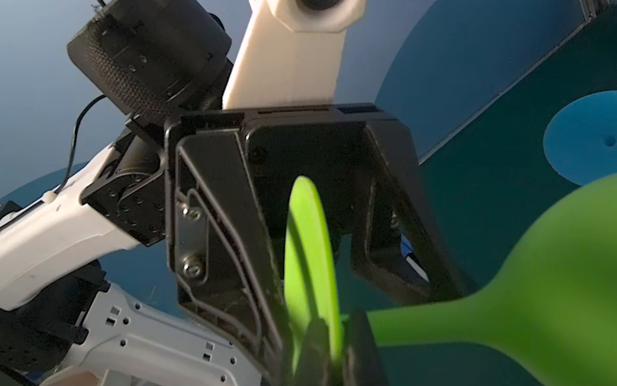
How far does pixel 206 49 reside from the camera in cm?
21.7

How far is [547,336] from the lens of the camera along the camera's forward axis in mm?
120

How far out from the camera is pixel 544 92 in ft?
2.322

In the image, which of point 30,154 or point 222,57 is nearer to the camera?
point 222,57

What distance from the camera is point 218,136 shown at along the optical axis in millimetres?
164

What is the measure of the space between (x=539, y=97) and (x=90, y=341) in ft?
2.310

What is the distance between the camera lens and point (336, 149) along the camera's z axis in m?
0.183

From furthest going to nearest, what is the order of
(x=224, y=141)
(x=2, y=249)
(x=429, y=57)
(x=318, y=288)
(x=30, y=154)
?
(x=429, y=57) > (x=30, y=154) > (x=2, y=249) > (x=224, y=141) > (x=318, y=288)

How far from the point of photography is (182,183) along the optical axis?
6.61 inches

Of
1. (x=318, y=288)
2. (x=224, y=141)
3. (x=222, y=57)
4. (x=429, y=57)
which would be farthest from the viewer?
(x=429, y=57)

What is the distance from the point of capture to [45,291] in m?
0.428

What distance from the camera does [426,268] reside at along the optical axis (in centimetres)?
17.2

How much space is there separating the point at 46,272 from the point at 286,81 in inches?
12.08

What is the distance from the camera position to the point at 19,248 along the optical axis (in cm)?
37.3

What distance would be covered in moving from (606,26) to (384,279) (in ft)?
2.520

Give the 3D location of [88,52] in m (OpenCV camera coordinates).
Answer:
(-0.111, -0.067, 0.216)

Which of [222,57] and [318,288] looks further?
[222,57]

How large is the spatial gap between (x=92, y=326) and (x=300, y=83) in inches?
15.07

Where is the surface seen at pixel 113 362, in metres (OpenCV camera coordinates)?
(-0.193, 0.150, 0.491)

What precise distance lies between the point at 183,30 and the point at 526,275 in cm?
17.6

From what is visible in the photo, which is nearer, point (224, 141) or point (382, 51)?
point (224, 141)

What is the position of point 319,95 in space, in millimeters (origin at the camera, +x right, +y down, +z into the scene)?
(5, -41, 189)

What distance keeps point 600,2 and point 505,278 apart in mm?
837
